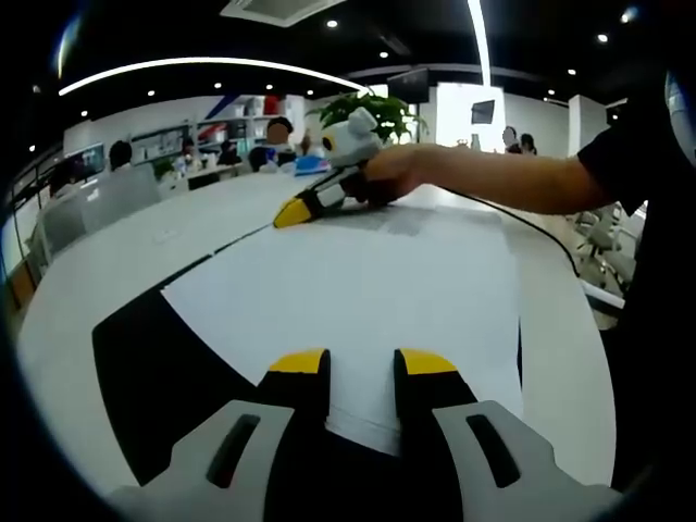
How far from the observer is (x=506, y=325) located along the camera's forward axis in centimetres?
13.2

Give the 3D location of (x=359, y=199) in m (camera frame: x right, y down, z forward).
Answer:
(0.002, -0.083, 0.340)

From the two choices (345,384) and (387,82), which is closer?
(345,384)

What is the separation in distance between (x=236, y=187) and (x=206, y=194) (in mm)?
115

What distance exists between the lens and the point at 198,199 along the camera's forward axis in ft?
1.910

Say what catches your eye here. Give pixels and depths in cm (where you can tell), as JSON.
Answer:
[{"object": "black cable", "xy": [544, 232]}, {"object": "black backing", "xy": [163, 370]}, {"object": "green plant", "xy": [375, 109], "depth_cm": 62.7}, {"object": "bound document", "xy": [359, 294], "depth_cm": 17.2}]

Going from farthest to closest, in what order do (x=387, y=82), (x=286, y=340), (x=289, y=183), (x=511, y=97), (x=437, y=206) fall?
(x=511, y=97) → (x=387, y=82) → (x=289, y=183) → (x=437, y=206) → (x=286, y=340)

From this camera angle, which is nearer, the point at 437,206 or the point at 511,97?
the point at 437,206

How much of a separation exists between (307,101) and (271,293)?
22.994ft

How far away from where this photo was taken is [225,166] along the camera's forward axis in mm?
2552

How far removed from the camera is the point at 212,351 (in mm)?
117

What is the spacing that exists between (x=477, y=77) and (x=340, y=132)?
5710 mm

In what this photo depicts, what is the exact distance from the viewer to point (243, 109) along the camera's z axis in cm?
414.1

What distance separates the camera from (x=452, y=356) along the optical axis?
0.383 feet

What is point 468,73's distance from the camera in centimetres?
350.9

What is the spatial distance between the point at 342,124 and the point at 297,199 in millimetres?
119

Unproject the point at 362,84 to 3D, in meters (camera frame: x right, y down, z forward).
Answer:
(0.114, -4.364, 4.723)

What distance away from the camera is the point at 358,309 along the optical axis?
157mm
